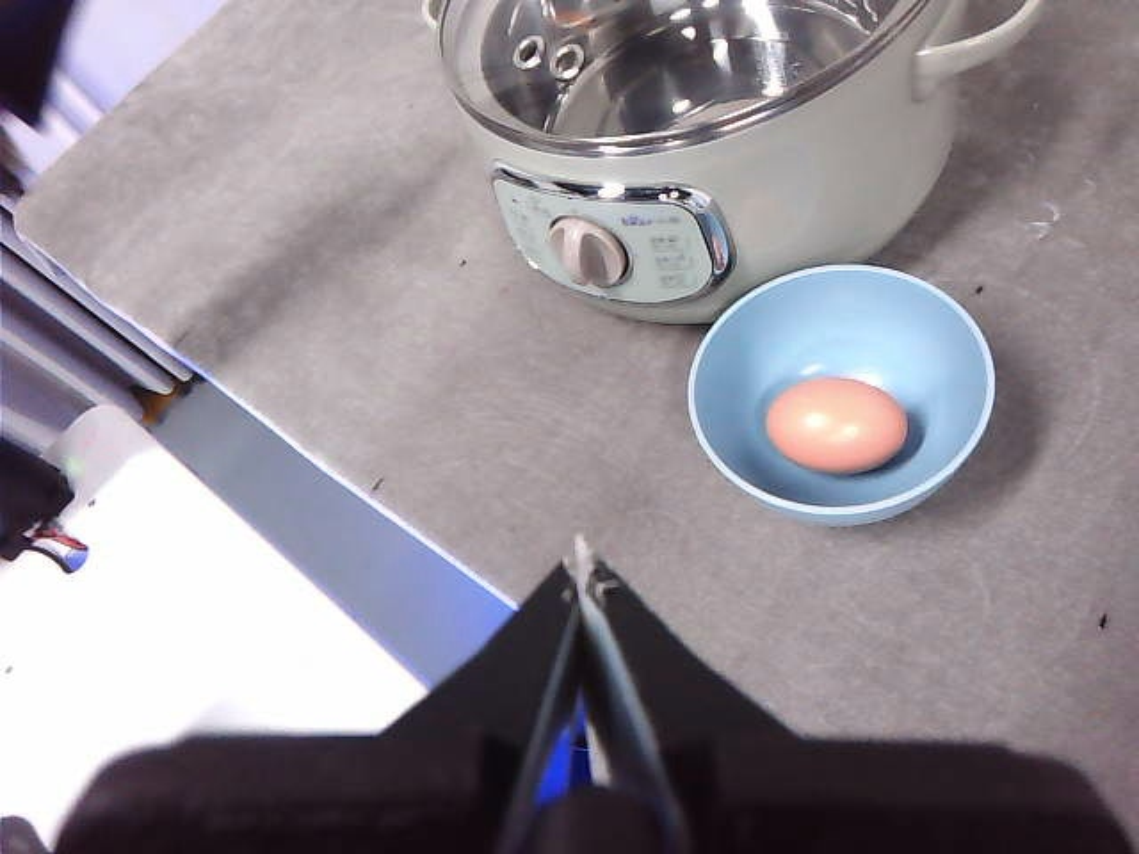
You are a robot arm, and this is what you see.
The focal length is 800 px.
**Question:** What's the real length of the egg located at (835,426), longest dimension?
A. 31.4 centimetres
B. 18.1 centimetres
C. 6.0 centimetres
D. 10.4 centimetres
**Answer:** C

**Question:** width of the egg located at (835,426)?
A. 1.0 centimetres
B. 4.2 centimetres
C. 8.8 centimetres
D. 2.0 centimetres
**Answer:** B

